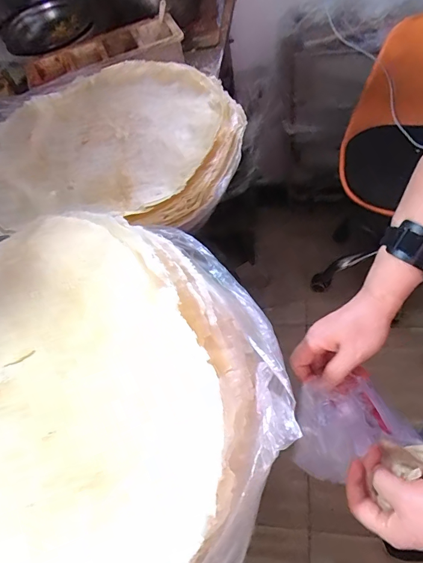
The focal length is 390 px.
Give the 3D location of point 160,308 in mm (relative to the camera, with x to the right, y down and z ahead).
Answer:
(-39, 22, 307)

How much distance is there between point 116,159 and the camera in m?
0.548

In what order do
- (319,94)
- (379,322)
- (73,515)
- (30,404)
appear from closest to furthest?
(73,515) → (30,404) → (379,322) → (319,94)

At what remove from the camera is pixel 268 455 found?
10.68 inches

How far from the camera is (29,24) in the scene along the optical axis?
89.5 centimetres

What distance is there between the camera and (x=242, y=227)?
1417 millimetres

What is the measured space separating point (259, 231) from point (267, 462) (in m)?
1.219

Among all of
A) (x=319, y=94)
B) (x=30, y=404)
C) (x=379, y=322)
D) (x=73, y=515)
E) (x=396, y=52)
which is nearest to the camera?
(x=73, y=515)

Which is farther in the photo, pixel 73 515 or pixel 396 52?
pixel 396 52

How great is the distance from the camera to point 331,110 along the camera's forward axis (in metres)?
1.135

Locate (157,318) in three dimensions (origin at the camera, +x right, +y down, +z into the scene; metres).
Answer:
(-0.042, 0.030, 0.309)

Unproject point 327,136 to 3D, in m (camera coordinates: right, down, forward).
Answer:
(0.360, -0.448, 1.232)

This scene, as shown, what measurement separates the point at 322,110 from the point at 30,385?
1.079 m

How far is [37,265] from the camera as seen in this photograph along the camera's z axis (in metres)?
0.403

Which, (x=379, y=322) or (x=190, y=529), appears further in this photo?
(x=379, y=322)

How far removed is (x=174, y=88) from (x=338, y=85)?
64.6cm

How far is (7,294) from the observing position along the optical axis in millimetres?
412

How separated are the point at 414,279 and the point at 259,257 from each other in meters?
1.060

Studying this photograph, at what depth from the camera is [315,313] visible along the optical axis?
1.361 metres

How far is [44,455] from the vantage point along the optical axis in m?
0.314

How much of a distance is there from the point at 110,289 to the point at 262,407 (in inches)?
6.48

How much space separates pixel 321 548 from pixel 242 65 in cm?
127.0
